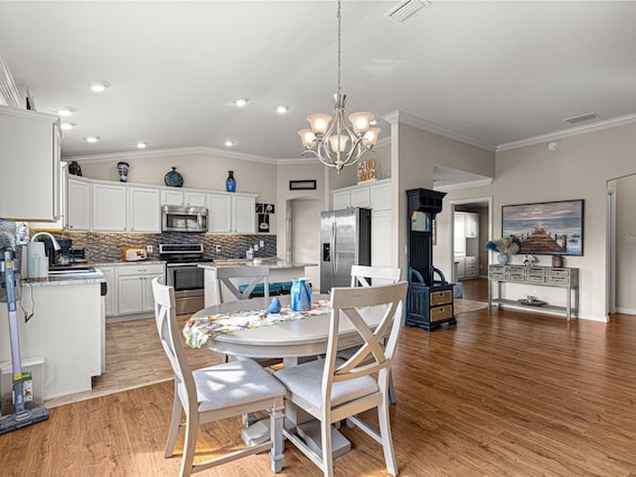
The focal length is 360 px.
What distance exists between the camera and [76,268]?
4.28 metres

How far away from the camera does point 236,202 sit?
261 inches

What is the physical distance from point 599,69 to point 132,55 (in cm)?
439

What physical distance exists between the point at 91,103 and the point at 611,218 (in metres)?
7.72

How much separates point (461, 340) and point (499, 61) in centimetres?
302

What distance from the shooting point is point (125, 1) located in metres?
2.25

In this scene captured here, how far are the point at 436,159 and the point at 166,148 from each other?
4336 mm

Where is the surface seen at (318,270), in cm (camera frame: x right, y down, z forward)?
(0, 63, 722)

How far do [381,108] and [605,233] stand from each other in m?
3.85

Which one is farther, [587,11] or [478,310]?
[478,310]

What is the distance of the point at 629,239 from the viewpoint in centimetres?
617

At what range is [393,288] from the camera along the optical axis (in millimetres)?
1819

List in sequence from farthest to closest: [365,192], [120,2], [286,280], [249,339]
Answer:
1. [365,192]
2. [286,280]
3. [120,2]
4. [249,339]

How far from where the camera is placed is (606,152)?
17.8ft

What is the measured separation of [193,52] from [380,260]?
3.87m

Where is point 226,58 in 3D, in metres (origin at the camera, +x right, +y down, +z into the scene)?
(-0.80, -1.57, 3.17)

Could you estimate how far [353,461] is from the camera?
2.03 meters

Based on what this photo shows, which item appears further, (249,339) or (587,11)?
(587,11)

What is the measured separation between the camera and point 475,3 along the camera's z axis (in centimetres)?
267

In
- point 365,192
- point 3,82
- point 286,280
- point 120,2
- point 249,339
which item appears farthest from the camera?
point 365,192

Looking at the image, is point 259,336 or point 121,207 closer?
point 259,336

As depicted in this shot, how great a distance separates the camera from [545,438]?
2288 millimetres

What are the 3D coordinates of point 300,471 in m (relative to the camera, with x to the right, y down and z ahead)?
(-0.09, 1.24, 1.94)
